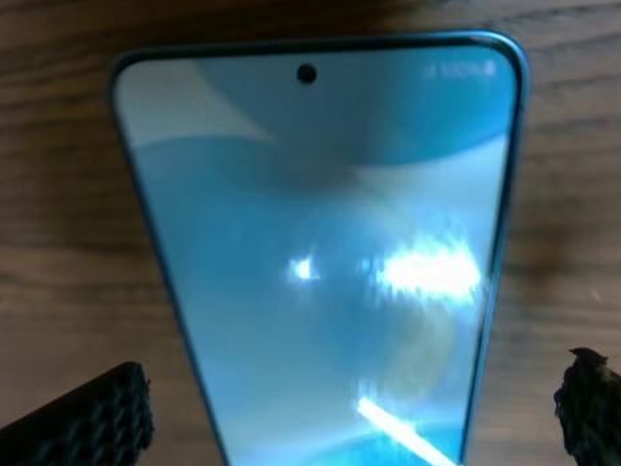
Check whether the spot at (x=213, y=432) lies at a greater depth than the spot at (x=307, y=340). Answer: Yes.
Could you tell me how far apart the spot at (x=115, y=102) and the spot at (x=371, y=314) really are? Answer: 2.7 inches.
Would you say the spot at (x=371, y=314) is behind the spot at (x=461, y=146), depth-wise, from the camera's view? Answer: Yes.
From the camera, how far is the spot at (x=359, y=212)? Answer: 3.4 inches.
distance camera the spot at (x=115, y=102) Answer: 3.2 inches.
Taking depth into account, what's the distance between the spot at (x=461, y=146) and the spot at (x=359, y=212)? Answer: 0.9 inches.
